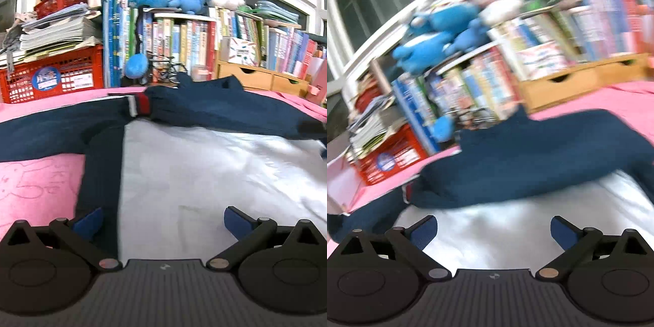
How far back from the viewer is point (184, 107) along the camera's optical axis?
28.5 cm

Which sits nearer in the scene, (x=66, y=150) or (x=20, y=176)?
(x=20, y=176)

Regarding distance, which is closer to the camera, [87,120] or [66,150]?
[66,150]

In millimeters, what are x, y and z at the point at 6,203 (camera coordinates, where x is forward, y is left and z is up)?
(148, 172, -44)

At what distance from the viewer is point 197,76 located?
557 mm

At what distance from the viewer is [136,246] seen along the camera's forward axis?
0.120 m

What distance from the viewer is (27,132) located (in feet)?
0.847

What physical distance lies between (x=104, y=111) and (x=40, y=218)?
216mm

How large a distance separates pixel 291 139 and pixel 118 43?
49.6 cm

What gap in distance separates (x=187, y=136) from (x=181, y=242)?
154mm

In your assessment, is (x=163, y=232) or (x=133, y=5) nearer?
(x=163, y=232)

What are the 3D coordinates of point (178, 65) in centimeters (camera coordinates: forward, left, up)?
(54.4, -4.7, 31.4)

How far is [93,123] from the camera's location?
0.258 m

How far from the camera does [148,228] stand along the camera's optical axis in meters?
0.132

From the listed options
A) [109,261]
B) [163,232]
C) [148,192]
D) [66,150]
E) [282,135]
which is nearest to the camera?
[109,261]

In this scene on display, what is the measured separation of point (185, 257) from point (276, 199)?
0.105 m

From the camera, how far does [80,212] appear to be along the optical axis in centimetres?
14.3

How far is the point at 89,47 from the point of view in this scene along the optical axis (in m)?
0.415

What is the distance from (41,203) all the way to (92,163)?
0.069 metres

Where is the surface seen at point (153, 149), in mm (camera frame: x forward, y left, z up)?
(220, 12, 17)

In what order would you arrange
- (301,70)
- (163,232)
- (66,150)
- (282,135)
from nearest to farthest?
(163,232) → (66,150) → (282,135) → (301,70)

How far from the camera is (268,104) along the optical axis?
339mm

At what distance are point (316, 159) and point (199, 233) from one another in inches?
9.09
